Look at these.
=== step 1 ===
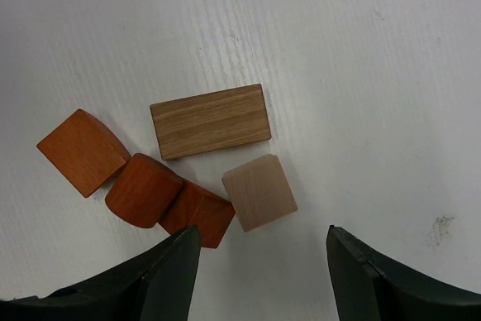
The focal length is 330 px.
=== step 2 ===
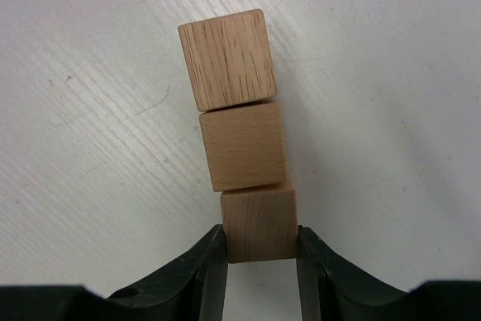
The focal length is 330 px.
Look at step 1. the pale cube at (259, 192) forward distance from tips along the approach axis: 0.02 m
